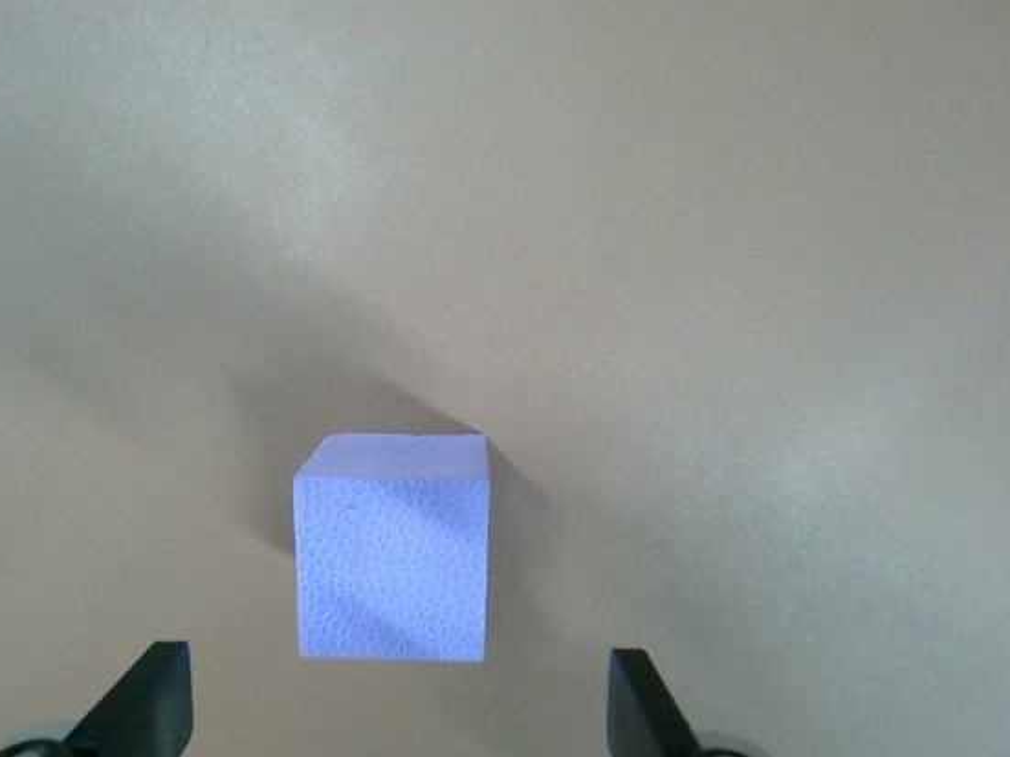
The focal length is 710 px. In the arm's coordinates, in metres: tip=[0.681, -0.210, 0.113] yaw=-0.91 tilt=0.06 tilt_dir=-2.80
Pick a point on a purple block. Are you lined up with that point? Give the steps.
Purple block: pixel (393, 548)
Going straight down, the gripper lands at: (415, 592)
Gap right in the picture: about -0.006 m
Gap up in the picture: about 0.014 m
Picture right, in the arm's axes = (cos(yaw), sin(yaw)) = (cos(-0.91), sin(-0.91)) = (0.614, -0.790)
Picture up, in the arm's axes = (-sin(yaw), cos(yaw)) = (0.790, 0.614)
Move = gap right * picture right + gap up * picture up = -0.006 * (0.614, -0.790) + 0.014 * (0.790, 0.614) = (0.007, 0.013) m
Target = tip + move = (0.681, -0.210) + (0.007, 0.013) = (0.688, -0.197) m
Length of the move = sqrt(0.007^2 + 0.013^2) = 0.015 m
Lined up (within 0.02 m)? 0.015 < 0.02, so yes
